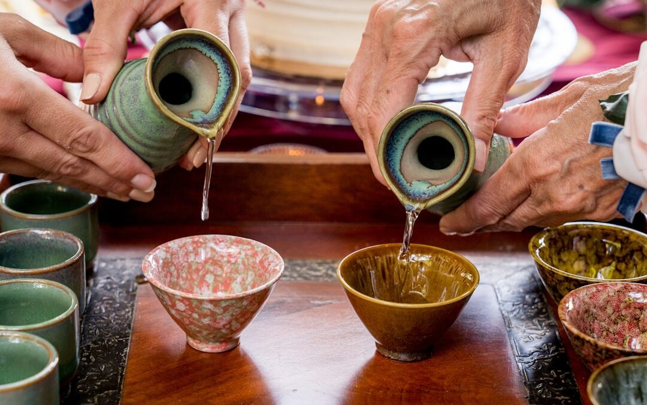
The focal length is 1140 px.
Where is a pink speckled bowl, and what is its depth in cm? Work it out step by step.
Location: (212, 285)
Endpoints: (152, 285), (274, 285)
Size in pixels = 274 - 152 = 122 px
Actual size ≈ 7.9 cm
Depth = focal length × actual size / size in pixels = 1140 × 7.9 / 122 = 73.8 cm
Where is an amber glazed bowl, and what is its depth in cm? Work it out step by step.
Location: (404, 316)
Endpoints: (346, 294), (468, 299)
Size in pixels = √((468 - 346)² + (299 - 294)²) = 122 px
Actual size ≈ 7.7 cm
Depth = focal length × actual size / size in pixels = 1140 × 7.7 / 122 = 72.0 cm
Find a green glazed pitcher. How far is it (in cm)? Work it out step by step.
Location: (172, 96)
Endpoints: (120, 138), (229, 50)
Size in pixels = √((229 - 120)² + (138 - 50)²) = 140 px
Actual size ≈ 8.9 cm
Depth = focal length × actual size / size in pixels = 1140 × 8.9 / 140 = 72.5 cm
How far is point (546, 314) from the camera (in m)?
0.777
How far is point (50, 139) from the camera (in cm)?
73.6
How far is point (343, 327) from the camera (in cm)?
75.4
